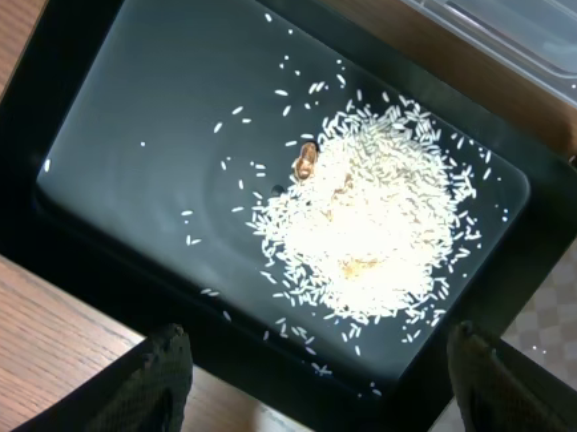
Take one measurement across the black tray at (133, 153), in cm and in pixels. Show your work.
Physical size: about 27.2 cm
Edge pixels: (27, 50), (506, 324)
Size in the image = sqrt((506 - 27)^2 + (324 - 50)^2) = 552 px
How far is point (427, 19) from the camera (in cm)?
23.0
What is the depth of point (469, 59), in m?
0.23
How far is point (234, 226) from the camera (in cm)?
25.1
